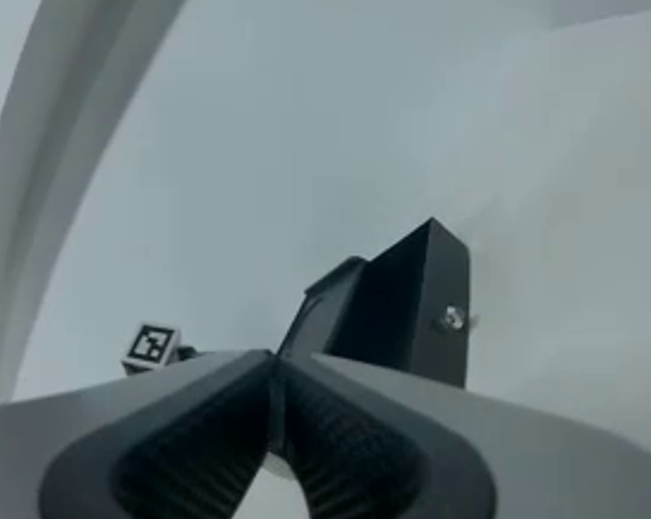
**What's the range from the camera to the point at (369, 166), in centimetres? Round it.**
62 centimetres.

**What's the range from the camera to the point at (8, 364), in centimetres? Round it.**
108 centimetres.

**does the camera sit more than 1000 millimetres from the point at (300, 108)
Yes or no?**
No.

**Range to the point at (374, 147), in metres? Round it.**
0.60 metres.

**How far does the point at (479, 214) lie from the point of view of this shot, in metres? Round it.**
0.43 metres.

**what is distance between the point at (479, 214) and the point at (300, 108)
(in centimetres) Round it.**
34 centimetres.

